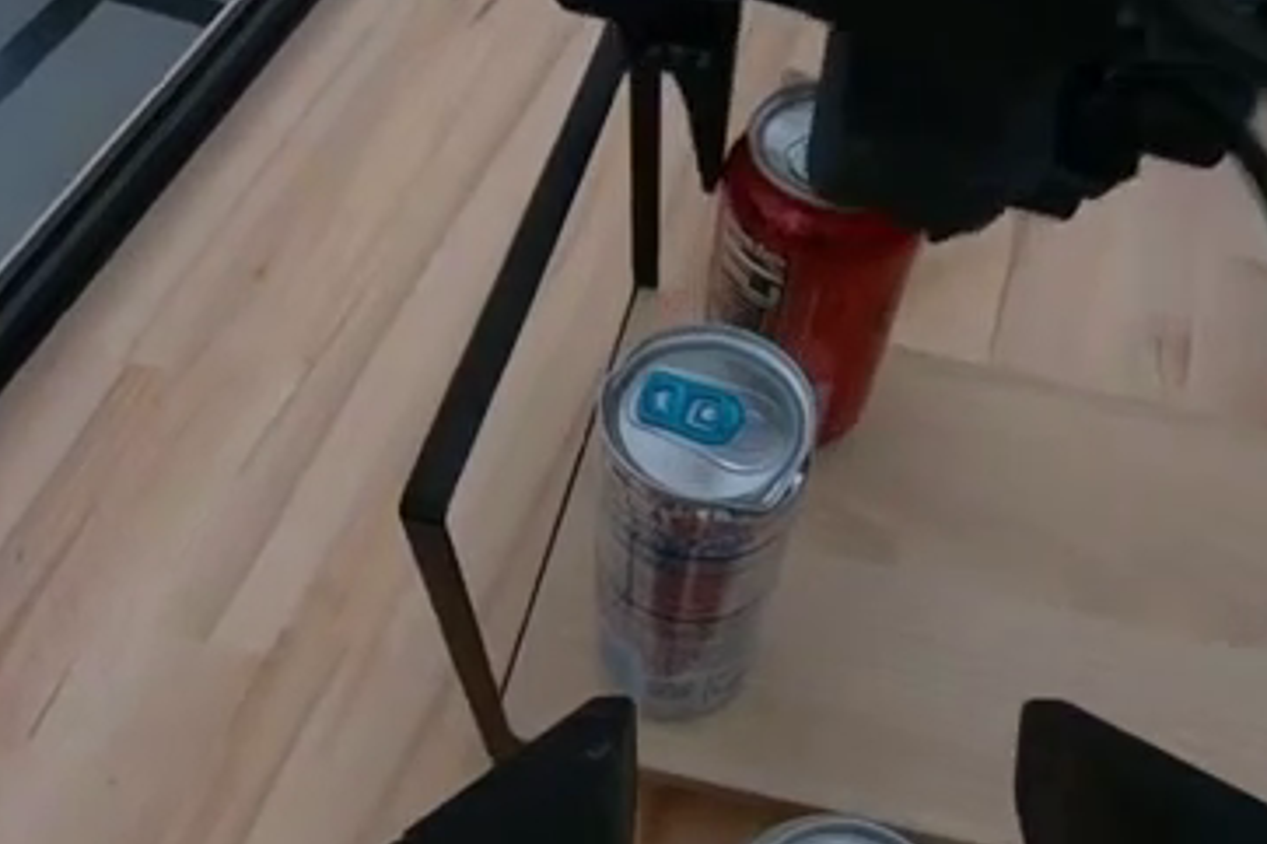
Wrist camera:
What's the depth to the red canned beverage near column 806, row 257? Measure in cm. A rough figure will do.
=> It's about 33 cm away.
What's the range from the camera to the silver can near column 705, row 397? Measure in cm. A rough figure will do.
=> The silver can near column 705, row 397 sits about 27 cm away.
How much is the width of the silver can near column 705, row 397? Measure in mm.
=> Maybe 49 mm.
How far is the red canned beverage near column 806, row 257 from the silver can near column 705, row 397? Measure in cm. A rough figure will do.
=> Roughly 8 cm.
